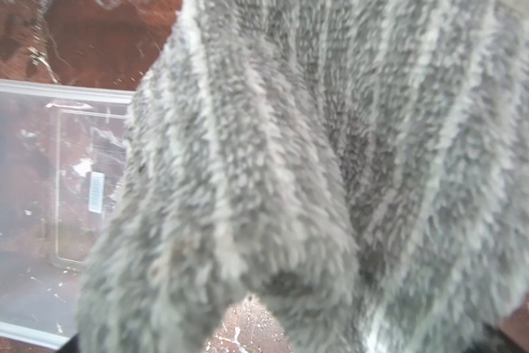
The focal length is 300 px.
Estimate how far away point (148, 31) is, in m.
0.264
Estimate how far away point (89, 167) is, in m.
0.283
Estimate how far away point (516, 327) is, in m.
0.233
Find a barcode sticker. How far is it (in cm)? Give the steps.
Position in the image: (97, 178)
Edges: (94, 212), (97, 172)
Span in pixels = sqrt((97 - 94)**2 + (212 - 172)**2) = 40 px
Real span ~ 3.6 cm
Depth = focal length * real span / span in pixels = 300 * 3.6 / 40 = 27.0 cm
